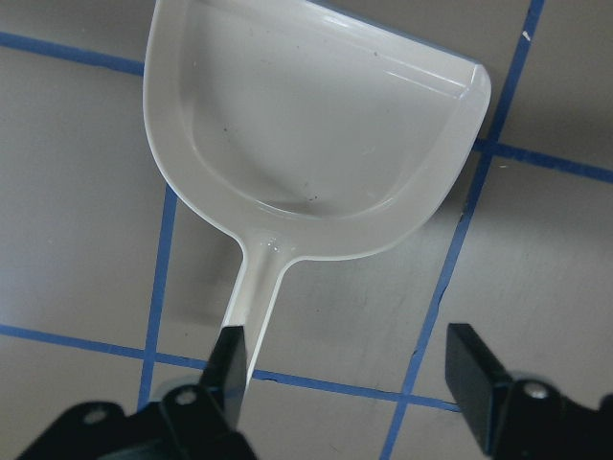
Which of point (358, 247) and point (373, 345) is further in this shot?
point (373, 345)

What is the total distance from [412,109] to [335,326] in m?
0.193

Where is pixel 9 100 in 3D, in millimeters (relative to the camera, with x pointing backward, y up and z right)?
(-324, 94, -222)

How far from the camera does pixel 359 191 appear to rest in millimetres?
354

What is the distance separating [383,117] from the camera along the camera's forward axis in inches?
13.29

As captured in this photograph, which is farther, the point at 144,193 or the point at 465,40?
the point at 144,193

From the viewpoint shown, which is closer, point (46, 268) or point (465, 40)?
point (465, 40)

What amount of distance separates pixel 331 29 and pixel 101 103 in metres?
0.176

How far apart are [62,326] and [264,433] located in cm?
20.6

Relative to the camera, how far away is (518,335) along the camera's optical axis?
1.336ft

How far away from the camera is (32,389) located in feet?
1.305

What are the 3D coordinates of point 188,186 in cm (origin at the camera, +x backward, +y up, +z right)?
(-31.9, 3.0, -8.9)

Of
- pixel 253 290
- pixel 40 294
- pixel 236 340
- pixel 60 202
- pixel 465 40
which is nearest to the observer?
pixel 236 340

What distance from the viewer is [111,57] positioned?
31.9 cm

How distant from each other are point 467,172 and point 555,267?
0.121 metres

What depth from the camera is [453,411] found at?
42.9cm

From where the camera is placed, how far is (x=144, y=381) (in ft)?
1.316

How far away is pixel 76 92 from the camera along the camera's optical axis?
0.325m

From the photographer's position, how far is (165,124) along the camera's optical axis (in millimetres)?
318

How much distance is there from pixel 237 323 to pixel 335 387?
0.160 meters

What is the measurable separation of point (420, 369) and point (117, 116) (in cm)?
33.3

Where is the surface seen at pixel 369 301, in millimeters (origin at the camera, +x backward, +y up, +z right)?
(-389, -63, 48)

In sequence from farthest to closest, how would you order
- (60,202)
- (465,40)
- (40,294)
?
(40,294), (60,202), (465,40)
